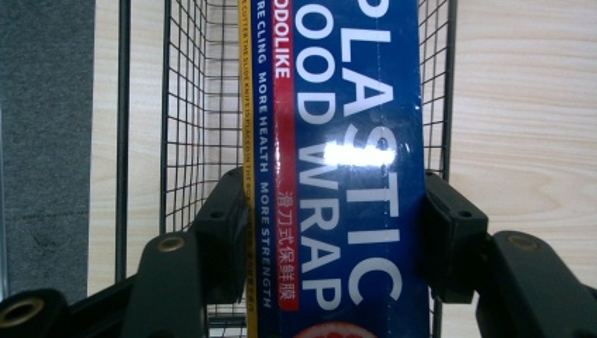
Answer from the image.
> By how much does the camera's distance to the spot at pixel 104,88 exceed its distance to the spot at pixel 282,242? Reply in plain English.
Roughly 15.4 cm.
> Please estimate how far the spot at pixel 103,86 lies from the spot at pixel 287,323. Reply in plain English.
~23.1 cm
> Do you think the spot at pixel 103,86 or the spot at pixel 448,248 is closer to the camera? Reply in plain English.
Should be the spot at pixel 448,248.
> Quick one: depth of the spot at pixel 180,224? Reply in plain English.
I'd estimate 22.9 cm.
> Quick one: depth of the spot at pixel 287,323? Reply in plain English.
The spot at pixel 287,323 sits about 6.9 cm away.
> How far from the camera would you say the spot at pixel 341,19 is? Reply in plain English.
7.5 cm from the camera.
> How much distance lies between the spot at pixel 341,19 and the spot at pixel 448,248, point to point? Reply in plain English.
About 6.0 cm.
